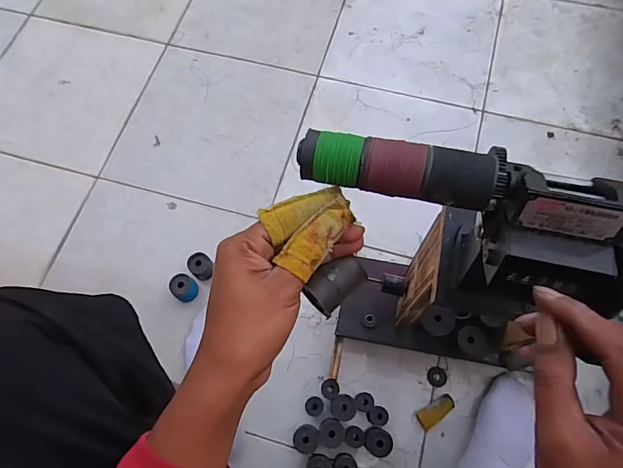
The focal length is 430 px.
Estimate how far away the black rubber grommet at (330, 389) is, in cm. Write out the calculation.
Endpoints: (330, 378), (330, 400)
Physical span ~ 3.9 cm
Span in the image = 400 - 378 = 22 px
Distance from the camera = focal length * physical span / span in the image = 430 * 3.9 / 22 = 76.2 cm
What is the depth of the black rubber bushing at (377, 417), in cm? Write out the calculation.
Endpoints: (366, 415), (388, 415)
Physical span ~ 3.9 cm
Span in the image = 388 - 366 = 22 px
Distance from the camera = focal length * physical span / span in the image = 430 * 3.9 / 22 = 76.2 cm
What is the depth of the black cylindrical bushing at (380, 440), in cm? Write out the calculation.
Endpoints: (378, 427), (378, 457)
Physical span ~ 5.3 cm
Span in the image = 457 - 427 = 30 px
Distance from the camera = focal length * physical span / span in the image = 430 * 5.3 / 30 = 76.0 cm
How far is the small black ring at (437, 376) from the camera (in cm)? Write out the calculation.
Endpoints: (437, 366), (437, 388)
Physical span ~ 4.1 cm
Span in the image = 388 - 366 = 22 px
Distance from the camera = focal length * physical span / span in the image = 430 * 4.1 / 22 = 80.1 cm
